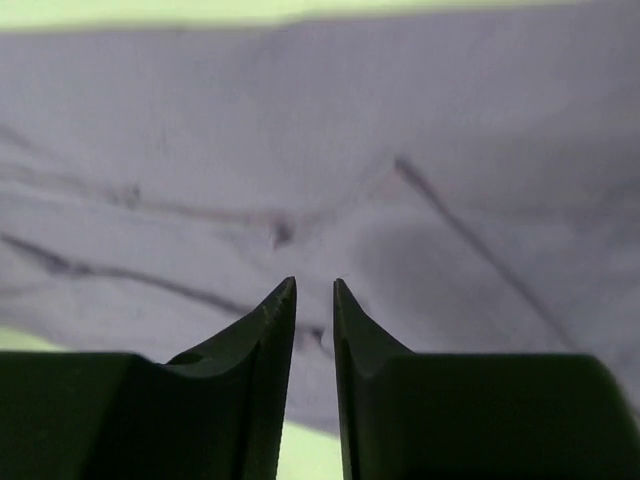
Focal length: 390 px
Next: the spot at pixel (80, 52) or the spot at pixel (216, 17), which is closer to the camera? Answer in JSON.
=> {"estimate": "spot at pixel (216, 17)"}
From the camera's point of view, is the spot at pixel (209, 15) or the spot at pixel (550, 76) farther away? Answer in JSON.
=> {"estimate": "spot at pixel (209, 15)"}
I need to know which of the spot at pixel (620, 263) and the spot at pixel (199, 100) is farther from the camera. Answer in JSON.
=> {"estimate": "spot at pixel (199, 100)"}
Give me the depth of the spot at pixel (540, 235). I need it in cm. Answer in JSON.
=> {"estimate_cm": 17.8}
How distant is the spot at pixel (540, 235) from the spot at pixel (209, 15)? I need it in cm. Answer in JSON.
=> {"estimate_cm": 19.3}
